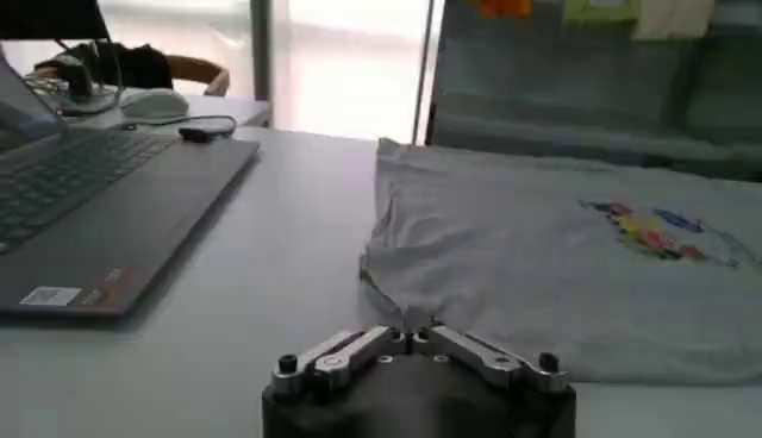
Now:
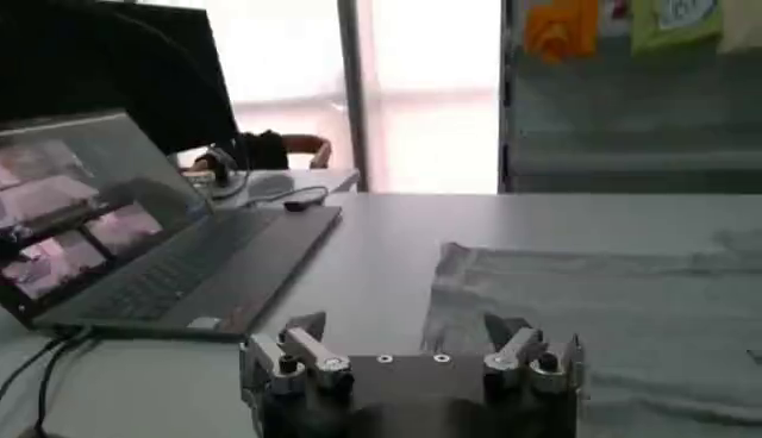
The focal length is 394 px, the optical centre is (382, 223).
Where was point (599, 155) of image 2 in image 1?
[517, 123]
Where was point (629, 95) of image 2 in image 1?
[543, 69]
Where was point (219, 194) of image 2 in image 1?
[76, 109]
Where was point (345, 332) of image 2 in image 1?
[291, 310]
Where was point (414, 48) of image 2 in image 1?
out of view
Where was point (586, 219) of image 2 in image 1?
[538, 183]
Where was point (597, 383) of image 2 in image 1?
[623, 377]
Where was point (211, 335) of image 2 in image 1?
[64, 314]
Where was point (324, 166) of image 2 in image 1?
[222, 96]
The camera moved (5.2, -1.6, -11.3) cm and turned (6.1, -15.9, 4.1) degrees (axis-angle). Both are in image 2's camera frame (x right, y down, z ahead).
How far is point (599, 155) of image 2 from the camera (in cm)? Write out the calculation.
Match in image 1: (517, 123)
Lens distortion: small
Corrected for the turn = (517, 123) rotated by (-6.1, 15.9, -4.1) degrees = (643, 141)
Disparity in x = 643 - 599 = 44 px
Pixels from centre = 643 - 382 = 261 px
Depth = (focal length × move right - pixels from centre × move ahead) / disparity = (394 × 5.2 - 261 × (-11.3)) / 44 = (2048.8 - (-2949.3)) / 44 = 4998.1 / 44 = 113.6 cm
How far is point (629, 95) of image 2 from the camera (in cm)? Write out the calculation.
Match in image 1: (543, 69)
Lens distortion: small
Corrected for the turn = (543, 69) rotated by (-6.1, 15.9, -4.1) degrees = (668, 78)
Disparity in x = 668 - 629 = 39 px
Pixels from centre = 668 - 382 = 286 px
Depth = (focal length × move right - pixels from centre × move ahead) / disparity = (394 × 5.2 - 286 × (-11.3)) / 39 = (2048.8 - (-3231.8)) / 39 = 5280.6 / 39 = 135.4 cm
